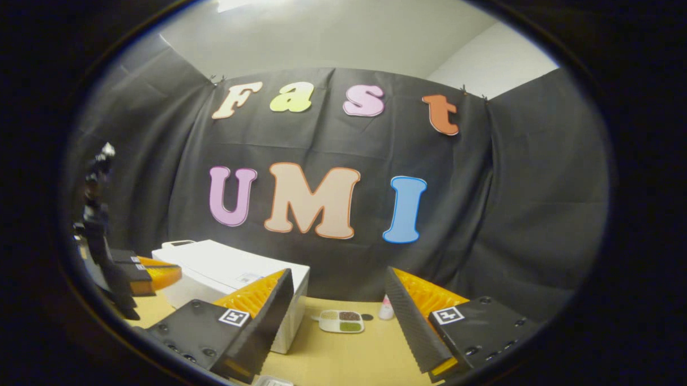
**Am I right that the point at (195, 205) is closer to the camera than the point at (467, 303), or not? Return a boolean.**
False

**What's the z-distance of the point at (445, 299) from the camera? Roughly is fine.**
The estimated depth of the point at (445, 299) from the camera is 3 in.

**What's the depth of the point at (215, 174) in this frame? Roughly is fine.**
The distance between the lens and the point at (215, 174) is 29 in.

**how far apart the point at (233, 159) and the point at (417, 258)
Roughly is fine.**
The point at (233, 159) and the point at (417, 258) are 39 in apart.

